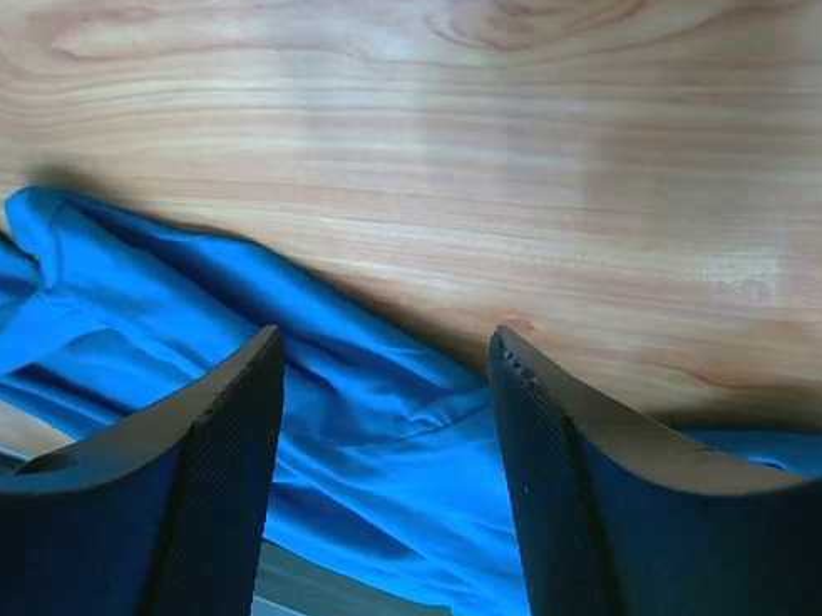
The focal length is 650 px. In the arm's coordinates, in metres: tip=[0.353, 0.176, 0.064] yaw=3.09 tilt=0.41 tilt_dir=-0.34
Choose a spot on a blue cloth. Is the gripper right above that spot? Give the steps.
Blue cloth: at (82, 320)
Spot straight below the gripper: (455, 214)
Gap right in the image ≈ -0.141 m
Gap up in the image ≈ -0.077 m
Image right, in the arm's axes = (cos(yaw), sin(yaw)) = (cos(3.09), sin(3.09)) = (-0.999, 0.052)
Image up, in the arm's axes = (-sin(yaw), cos(yaw)) = (-0.052, -0.999)
Move = gap right · image right + gap up · image up = -0.141 · (-0.999, 0.052) + (-0.077) · (-0.052, -0.999) = (0.145, 0.070) m
Goal = tip + move = (0.353, 0.176) + (0.145, 0.070) = (0.498, 0.246) m
Distance to move = √(0.145² + 0.070²) = 0.161 m
Lined up (within 0.02 m)? 0.161 ≥ 0.02, so no
